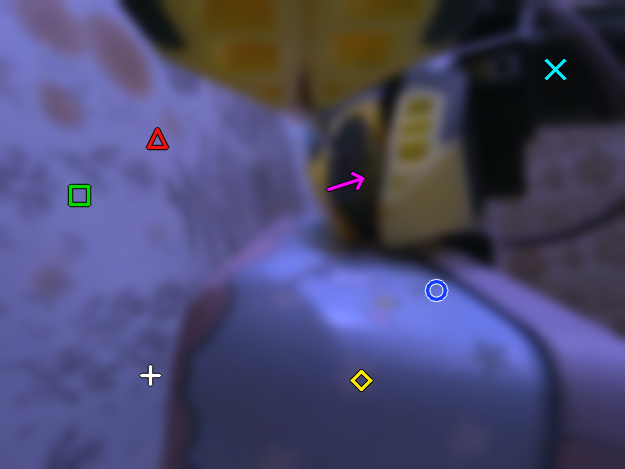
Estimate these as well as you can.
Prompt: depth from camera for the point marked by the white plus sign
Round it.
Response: 16 centimetres

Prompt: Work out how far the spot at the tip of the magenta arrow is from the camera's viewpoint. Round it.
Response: 12 centimetres

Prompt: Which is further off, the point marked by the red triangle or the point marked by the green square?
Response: the point marked by the red triangle

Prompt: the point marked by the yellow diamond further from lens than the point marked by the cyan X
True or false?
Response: false

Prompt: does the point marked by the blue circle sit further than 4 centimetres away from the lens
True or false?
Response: true

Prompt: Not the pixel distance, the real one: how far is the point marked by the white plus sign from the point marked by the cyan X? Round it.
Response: 24 centimetres

